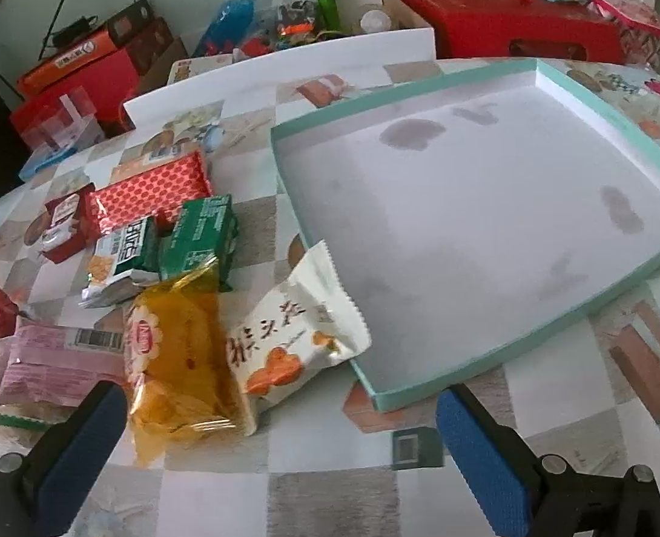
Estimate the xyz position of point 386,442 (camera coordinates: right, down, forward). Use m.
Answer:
(0.029, 0.082, 0.164)

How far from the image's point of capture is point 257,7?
584 mm

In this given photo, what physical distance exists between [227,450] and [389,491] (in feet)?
0.28

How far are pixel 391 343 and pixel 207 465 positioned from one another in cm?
11.7

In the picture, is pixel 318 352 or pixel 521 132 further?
pixel 521 132

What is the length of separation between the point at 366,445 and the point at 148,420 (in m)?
0.11

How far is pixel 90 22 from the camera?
462 millimetres

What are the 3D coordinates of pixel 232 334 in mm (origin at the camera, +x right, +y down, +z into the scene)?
(-52, 35, 193)

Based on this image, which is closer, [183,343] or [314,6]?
[183,343]

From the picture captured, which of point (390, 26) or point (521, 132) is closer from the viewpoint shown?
point (521, 132)

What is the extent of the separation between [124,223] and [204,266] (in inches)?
4.93

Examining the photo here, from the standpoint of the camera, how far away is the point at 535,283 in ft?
0.64

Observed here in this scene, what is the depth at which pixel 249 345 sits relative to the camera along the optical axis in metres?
0.18

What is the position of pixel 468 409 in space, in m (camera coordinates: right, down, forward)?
(0.039, 0.037, 0.091)

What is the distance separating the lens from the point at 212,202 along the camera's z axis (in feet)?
0.83

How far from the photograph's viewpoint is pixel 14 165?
1.663ft

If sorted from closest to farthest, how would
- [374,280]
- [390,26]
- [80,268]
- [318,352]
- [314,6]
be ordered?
[318,352] < [374,280] < [80,268] < [390,26] < [314,6]

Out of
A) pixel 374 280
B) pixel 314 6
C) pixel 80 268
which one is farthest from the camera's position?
pixel 314 6

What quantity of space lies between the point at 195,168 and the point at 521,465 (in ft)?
0.94

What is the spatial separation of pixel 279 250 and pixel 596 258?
21.4 centimetres

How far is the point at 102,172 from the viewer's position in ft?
1.19

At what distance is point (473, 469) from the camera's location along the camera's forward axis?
0.08m

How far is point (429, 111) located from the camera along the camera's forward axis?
0.32 m
